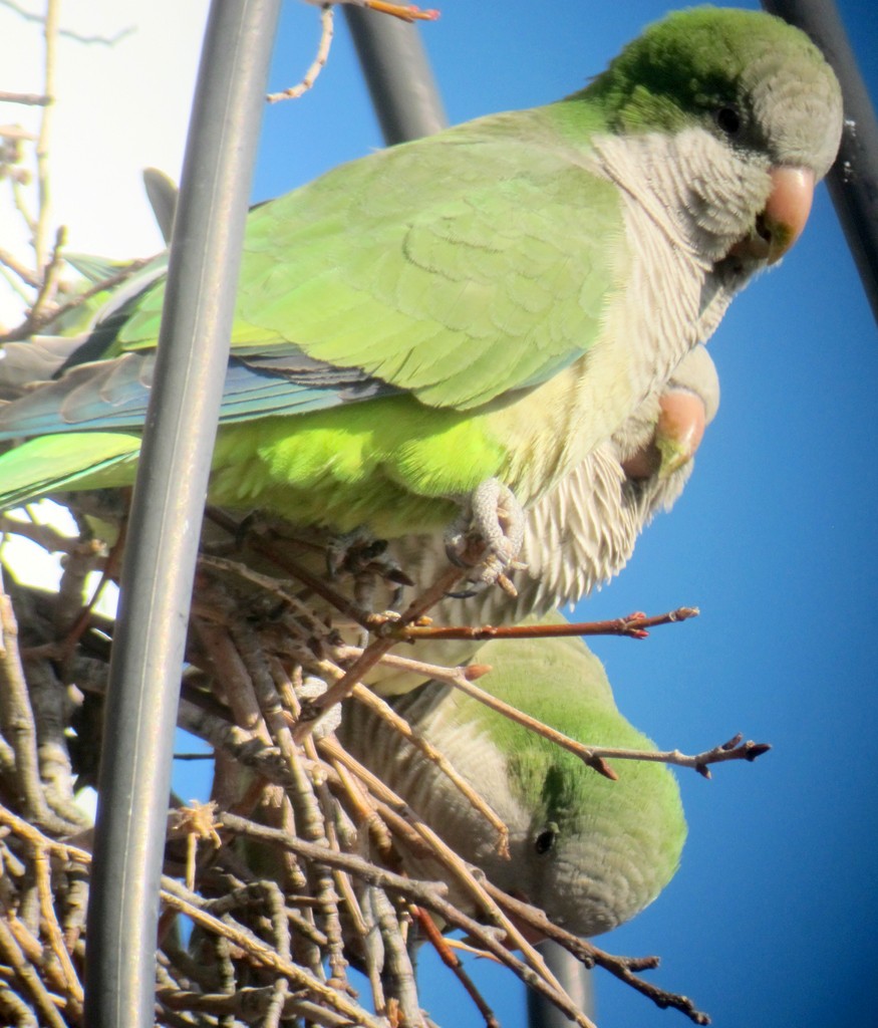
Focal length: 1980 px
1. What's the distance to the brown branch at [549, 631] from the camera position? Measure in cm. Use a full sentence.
In this image, the depth of the brown branch at [549, 631] is roughly 33.7 centimeters.
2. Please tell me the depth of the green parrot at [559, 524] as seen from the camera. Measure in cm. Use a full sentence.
The camera sees the green parrot at [559, 524] at a depth of 44.7 centimeters.
